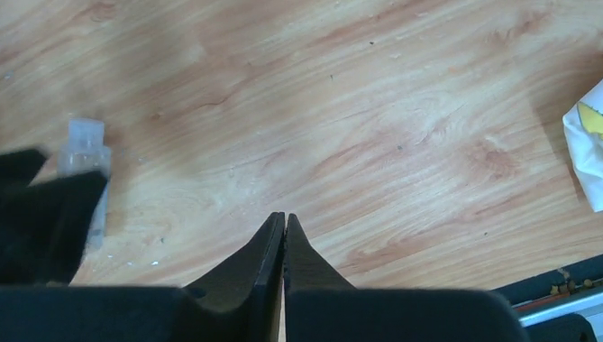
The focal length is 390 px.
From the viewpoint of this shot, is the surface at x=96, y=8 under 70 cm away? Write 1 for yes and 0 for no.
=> 1
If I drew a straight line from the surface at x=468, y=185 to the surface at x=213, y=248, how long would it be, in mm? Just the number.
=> 234
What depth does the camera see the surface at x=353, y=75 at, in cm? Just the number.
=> 31.8
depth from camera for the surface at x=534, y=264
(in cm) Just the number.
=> 33.5
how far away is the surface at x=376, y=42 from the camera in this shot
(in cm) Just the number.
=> 31.1
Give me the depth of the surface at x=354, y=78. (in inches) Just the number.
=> 12.5
